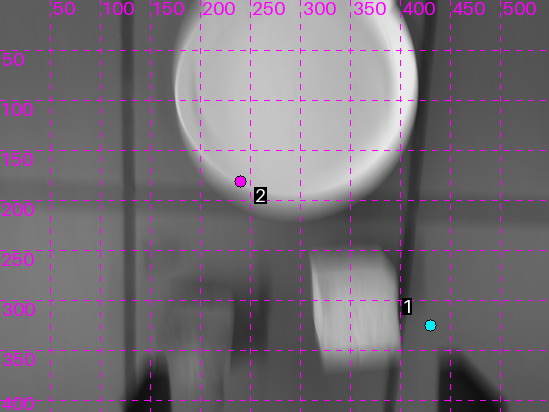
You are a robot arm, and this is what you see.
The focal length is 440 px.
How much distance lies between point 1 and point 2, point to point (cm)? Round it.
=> about 21 centimeters
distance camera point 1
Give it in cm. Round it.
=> about 40 centimeters
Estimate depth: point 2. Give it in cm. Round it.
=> about 36 centimeters
